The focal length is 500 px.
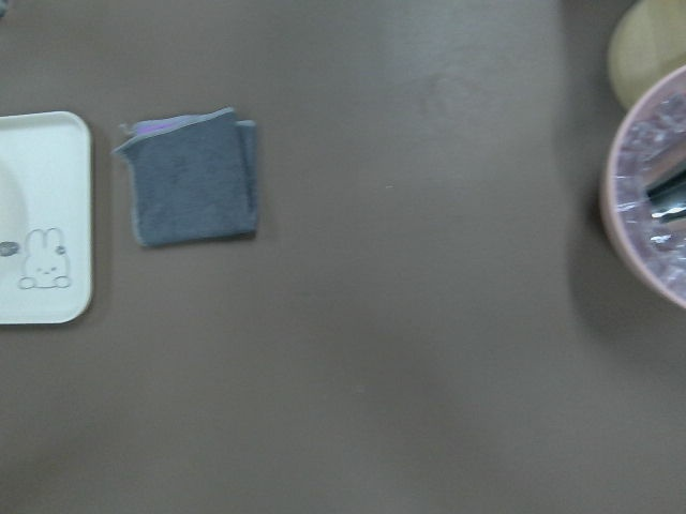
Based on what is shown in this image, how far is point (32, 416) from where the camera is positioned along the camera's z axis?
1.719 feet

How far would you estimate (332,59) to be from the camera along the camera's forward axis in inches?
19.62

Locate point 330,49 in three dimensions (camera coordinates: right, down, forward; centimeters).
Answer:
(-1.4, -20.7, 49.9)

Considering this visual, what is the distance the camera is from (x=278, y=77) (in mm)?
506

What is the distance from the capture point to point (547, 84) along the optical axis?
0.46m

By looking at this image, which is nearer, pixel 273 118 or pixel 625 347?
pixel 625 347

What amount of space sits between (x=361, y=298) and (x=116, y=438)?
291 mm

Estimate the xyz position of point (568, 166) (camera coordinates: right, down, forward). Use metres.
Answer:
(0.205, -0.082, 0.454)

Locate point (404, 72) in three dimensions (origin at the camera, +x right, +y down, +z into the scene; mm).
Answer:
(59, -180, 485)

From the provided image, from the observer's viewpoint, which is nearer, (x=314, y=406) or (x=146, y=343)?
(x=314, y=406)

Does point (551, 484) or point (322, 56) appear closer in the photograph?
point (551, 484)

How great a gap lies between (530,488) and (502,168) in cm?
29.0

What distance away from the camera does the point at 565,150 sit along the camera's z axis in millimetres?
455

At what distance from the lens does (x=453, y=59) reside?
0.48m

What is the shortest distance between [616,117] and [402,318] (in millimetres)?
268

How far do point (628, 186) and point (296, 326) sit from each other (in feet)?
1.08

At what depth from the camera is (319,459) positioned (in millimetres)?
470

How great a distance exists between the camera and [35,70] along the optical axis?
55.5 centimetres

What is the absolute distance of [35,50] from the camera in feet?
1.83

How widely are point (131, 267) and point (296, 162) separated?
8.08 inches

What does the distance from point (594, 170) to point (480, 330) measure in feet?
0.58
